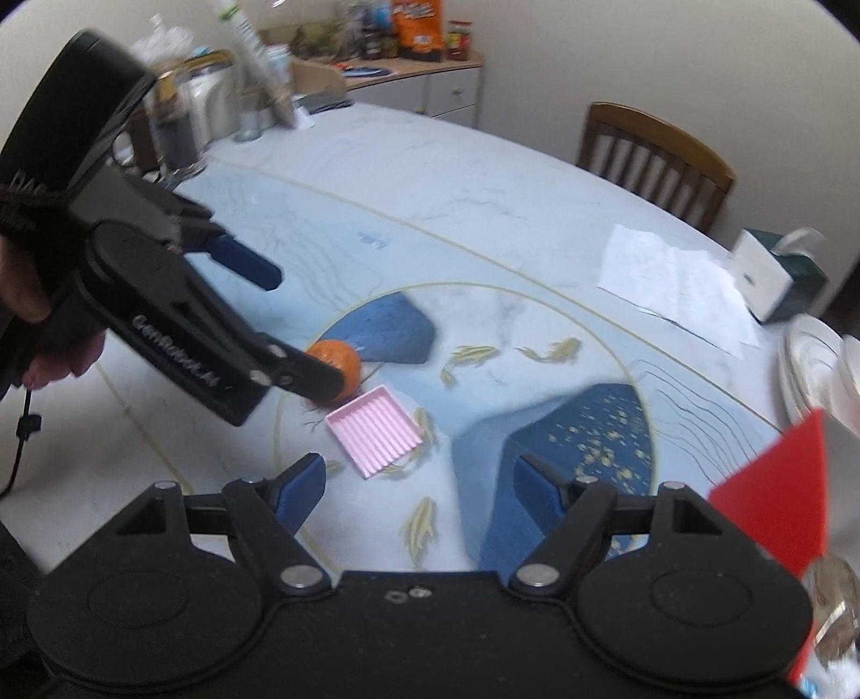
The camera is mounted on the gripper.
What distance separates the orange from the camera?
Answer:
~23.4 centimetres.
What's the grasp width for the pink tray?
Answer:
~4.3 centimetres.
